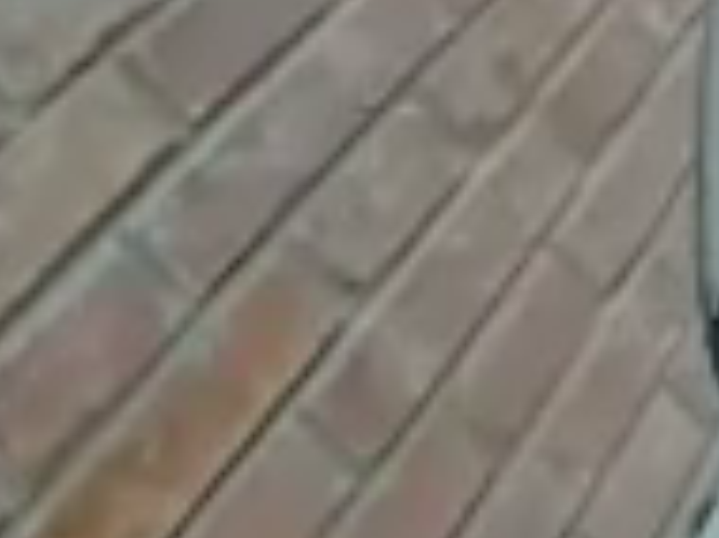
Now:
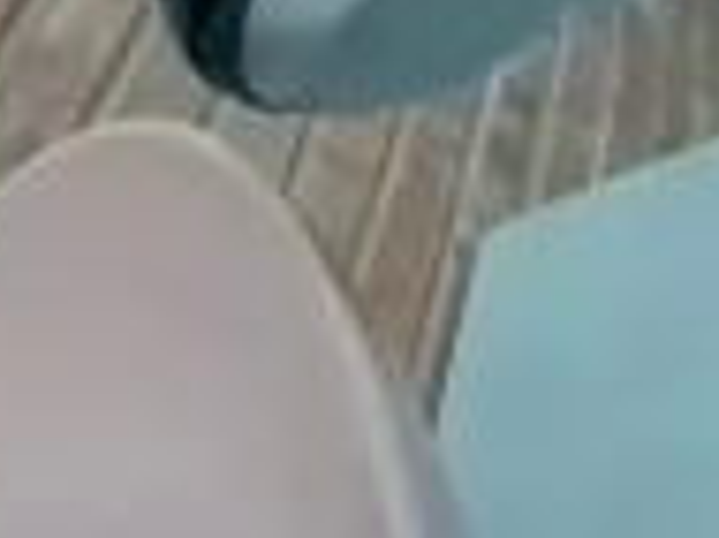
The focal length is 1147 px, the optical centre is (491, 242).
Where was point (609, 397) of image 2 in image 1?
out of view
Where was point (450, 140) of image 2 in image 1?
out of view
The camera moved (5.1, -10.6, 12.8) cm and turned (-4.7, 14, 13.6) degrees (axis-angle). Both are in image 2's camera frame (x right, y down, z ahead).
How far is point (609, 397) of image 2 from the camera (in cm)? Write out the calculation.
In image 1: out of view, so can't triangulate
Depth ≈ 63.0 cm
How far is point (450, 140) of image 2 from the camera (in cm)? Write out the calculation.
In image 1: out of view, so can't triangulate
Depth ≈ 87.1 cm
